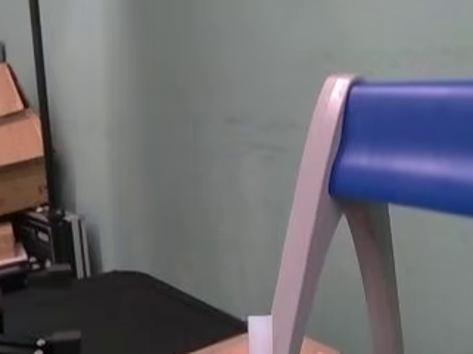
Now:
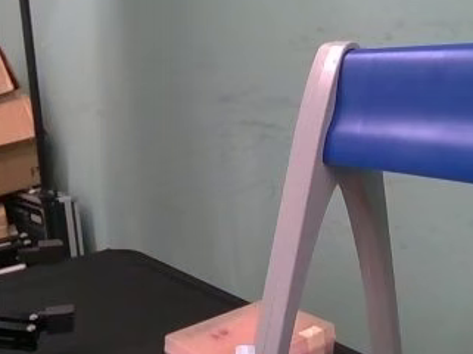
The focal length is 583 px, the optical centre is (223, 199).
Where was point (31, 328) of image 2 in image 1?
[39, 353]
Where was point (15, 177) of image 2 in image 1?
[23, 196]
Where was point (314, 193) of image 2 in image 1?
[320, 222]
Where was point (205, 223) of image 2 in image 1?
[211, 244]
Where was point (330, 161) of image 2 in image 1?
[336, 192]
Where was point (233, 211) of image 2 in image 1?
[239, 233]
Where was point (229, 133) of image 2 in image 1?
[236, 155]
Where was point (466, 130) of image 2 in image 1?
[470, 166]
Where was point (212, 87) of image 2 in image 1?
[220, 110]
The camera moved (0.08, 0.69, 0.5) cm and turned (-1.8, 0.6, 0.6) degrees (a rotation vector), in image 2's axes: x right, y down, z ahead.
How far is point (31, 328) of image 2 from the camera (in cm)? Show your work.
In image 1: (39, 353)
Lens distortion: small
Corrected for the turn = (39, 353) rotated by (1.8, -0.6, -0.6) degrees = (35, 336)
Parallax in y = 336 - 328 = 8 px, too small to triangulate
Depth by eye ≈ 36.9 cm
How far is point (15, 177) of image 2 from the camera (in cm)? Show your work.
In image 1: (23, 196)
Lens distortion: small
Corrected for the turn = (23, 196) rotated by (1.8, -0.6, -0.6) degrees = (16, 180)
Parallax in y = 180 - 177 = 3 px, too small to triangulate
Depth by eye ≈ 181.0 cm
